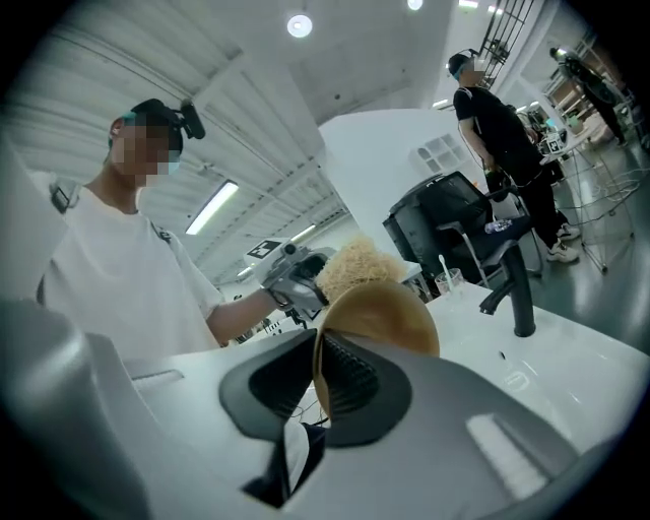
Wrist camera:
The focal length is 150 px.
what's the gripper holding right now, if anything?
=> It's gripping the rim of a tan, bowl-like object between its black jaws.
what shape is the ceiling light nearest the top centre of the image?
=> Round
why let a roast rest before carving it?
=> Resting lets the meat hold on to more of its juices when it's cut.
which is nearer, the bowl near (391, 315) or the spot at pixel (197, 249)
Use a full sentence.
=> Comparing the bowl near (391, 315) with the spot at pixel (197, 249), the nearer to the camera is the bowl near (391, 315).
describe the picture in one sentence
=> A wrist or gripper camera view of black jaws holding a tan bowl by a white sink, with a person in a white T-shirt and head-mounted gear holding a fibrous scrubber and other people in the background of a bright workspace.
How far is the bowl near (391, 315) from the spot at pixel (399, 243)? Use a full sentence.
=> Measured in 3D, the distance from the bowl near (391, 315) to the spot at pixel (399, 243) is 6 ft.
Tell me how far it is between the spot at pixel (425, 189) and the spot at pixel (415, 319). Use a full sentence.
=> The actual distance between the spot at pixel (425, 189) and the spot at pixel (415, 319) is close to 5 ft.
